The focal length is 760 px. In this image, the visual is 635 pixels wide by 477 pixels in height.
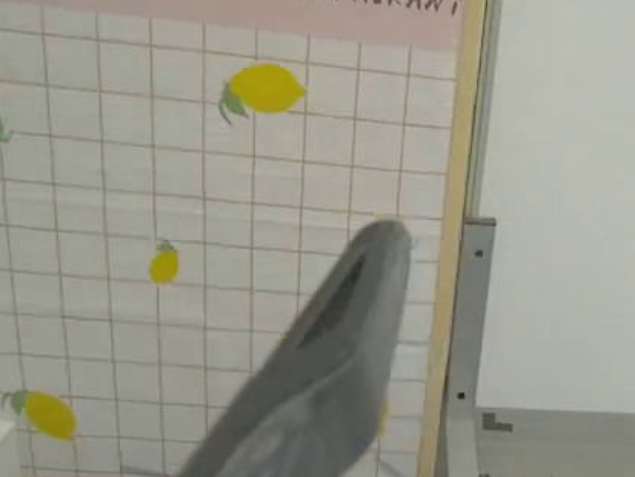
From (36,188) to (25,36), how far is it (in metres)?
0.156

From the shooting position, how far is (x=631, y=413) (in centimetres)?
106.9

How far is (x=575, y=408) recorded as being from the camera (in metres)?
1.083

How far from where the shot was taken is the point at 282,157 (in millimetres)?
813

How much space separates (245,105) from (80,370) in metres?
0.366

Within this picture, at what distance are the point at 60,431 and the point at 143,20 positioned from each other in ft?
1.608

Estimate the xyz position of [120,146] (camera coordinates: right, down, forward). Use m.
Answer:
(-0.191, -0.095, 0.840)

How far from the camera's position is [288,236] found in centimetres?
84.4

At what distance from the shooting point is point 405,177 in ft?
2.611

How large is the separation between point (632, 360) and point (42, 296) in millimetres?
750

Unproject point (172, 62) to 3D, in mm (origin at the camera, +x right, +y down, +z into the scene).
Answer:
(-137, -174, 796)

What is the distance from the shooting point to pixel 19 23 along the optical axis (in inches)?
31.83

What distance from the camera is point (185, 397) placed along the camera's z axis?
0.944 meters

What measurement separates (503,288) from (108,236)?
0.492 metres

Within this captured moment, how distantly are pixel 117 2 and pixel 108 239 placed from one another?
0.815 feet

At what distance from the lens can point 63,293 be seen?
3.003 feet

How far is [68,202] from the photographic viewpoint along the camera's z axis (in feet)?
2.864

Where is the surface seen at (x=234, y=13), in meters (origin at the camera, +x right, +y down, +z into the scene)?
(-0.078, -0.219, 0.767)
